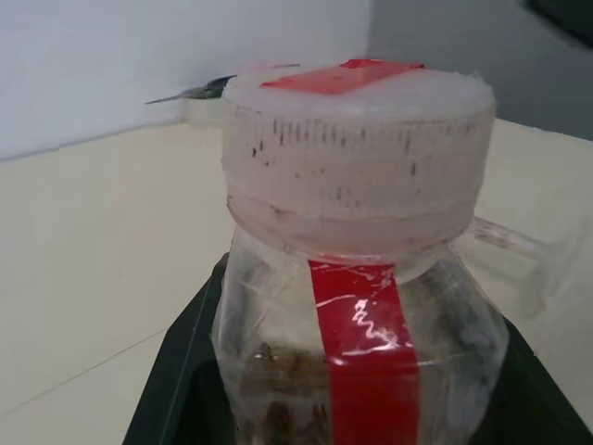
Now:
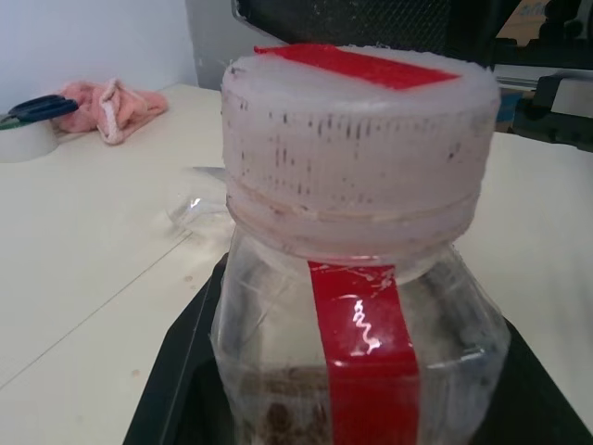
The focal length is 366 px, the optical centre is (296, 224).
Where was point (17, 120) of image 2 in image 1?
[212, 92]
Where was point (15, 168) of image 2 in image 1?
[199, 134]
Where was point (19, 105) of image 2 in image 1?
[217, 80]
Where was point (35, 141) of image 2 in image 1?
[220, 113]
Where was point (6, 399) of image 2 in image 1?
hidden
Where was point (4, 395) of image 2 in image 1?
hidden
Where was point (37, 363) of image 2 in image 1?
hidden
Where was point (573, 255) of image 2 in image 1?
out of view
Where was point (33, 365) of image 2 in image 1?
hidden
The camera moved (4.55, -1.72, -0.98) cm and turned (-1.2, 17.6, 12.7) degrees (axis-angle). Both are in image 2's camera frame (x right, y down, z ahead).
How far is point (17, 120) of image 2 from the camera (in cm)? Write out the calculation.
Match in image 1: (212, 92)
Lens distortion: too large to triangulate
Estimated depth ≈ 47.5 cm
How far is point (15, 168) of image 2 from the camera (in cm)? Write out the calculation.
Match in image 1: (199, 134)
Lens distortion: too large to triangulate
Estimated depth ≈ 46.2 cm
